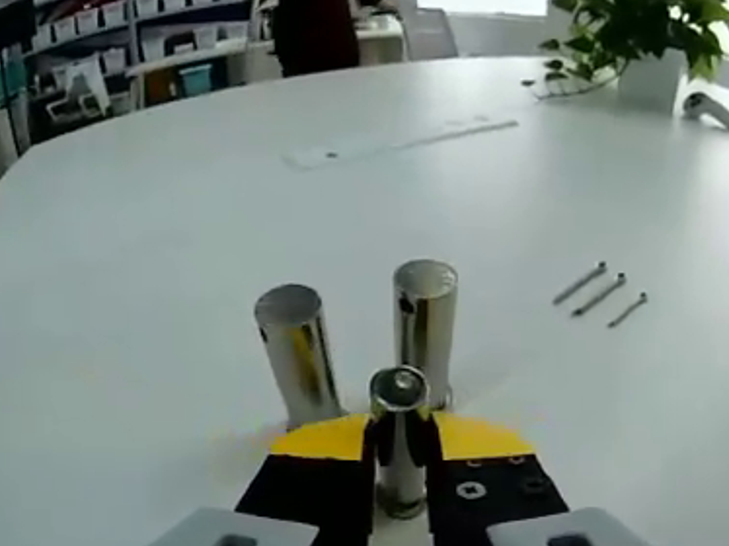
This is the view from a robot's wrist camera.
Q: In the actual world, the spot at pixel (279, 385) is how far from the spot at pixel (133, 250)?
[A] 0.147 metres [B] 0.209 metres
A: B
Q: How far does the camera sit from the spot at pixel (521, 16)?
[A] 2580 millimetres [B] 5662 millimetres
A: A
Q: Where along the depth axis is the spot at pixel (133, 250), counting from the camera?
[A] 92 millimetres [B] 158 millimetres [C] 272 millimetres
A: C
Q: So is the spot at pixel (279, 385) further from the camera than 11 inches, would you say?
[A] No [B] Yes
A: A
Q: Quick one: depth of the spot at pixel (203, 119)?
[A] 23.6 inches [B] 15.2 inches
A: A
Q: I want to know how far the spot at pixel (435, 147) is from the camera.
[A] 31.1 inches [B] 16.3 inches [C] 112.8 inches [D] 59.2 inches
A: B
